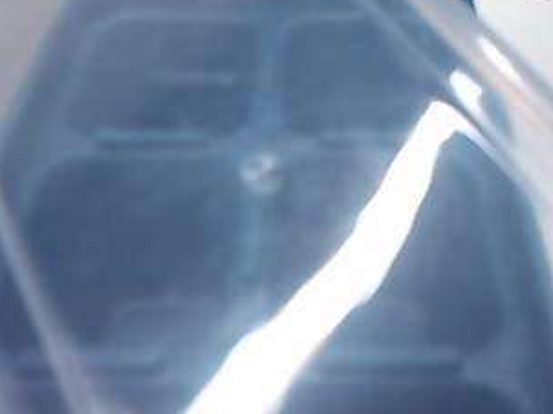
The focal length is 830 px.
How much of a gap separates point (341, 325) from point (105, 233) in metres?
0.044

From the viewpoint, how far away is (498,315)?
0.445ft

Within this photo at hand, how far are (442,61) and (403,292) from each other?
54 mm

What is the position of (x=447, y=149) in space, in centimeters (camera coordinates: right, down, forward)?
(3.2, -1.1, 15.3)

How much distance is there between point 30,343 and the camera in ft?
0.441

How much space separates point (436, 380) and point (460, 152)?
46mm

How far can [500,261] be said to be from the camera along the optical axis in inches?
5.57

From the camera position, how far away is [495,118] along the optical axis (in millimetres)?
158

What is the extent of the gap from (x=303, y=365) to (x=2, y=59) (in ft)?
0.304

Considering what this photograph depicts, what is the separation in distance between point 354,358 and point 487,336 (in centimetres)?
2.2

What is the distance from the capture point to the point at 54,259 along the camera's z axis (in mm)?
144

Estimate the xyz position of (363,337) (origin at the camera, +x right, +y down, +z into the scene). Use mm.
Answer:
(14, 20, 131)

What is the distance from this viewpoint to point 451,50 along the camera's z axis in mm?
166

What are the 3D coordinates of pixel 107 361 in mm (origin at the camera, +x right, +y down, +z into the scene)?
(-25, 23, 131)

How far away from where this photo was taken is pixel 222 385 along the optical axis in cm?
12.7

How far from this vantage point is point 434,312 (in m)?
0.135

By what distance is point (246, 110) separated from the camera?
161 mm
